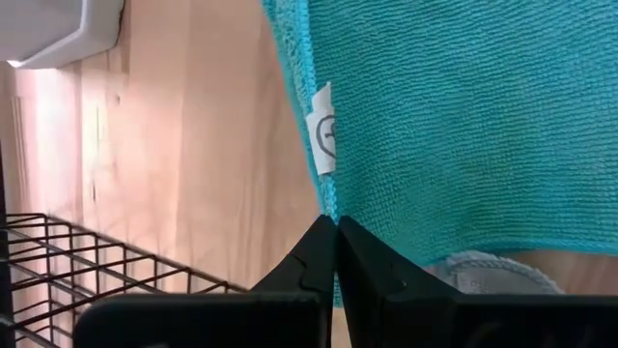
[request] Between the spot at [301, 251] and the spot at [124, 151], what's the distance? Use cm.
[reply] 19.0 centimeters
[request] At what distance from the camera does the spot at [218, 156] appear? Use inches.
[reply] 7.4 inches
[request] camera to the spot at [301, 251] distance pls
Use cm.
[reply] 7.5 centimeters
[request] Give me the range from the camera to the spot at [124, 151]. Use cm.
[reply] 21.3 centimeters
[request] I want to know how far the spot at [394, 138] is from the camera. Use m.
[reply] 0.134 meters
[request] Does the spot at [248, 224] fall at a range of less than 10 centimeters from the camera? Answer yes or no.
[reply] no
